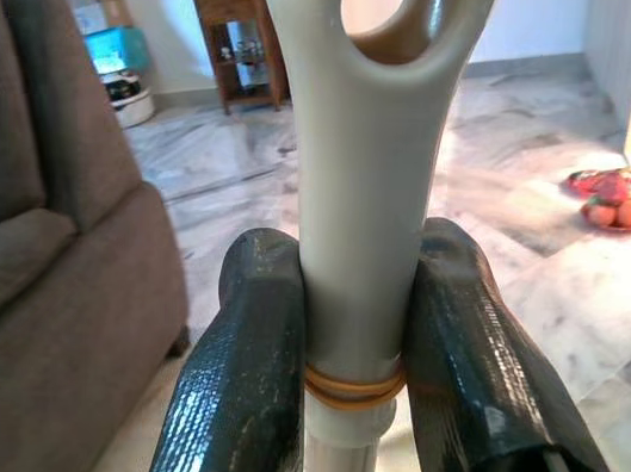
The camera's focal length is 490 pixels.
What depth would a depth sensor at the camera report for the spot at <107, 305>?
Around 866 mm
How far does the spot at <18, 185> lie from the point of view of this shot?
Around 779 mm
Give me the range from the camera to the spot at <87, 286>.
Around 824 mm
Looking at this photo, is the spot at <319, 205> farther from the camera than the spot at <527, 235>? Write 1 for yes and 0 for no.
0
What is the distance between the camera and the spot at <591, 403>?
Around 899 mm
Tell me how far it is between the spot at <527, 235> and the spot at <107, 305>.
Around 1077 mm
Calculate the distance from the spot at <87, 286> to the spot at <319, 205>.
Around 846 mm
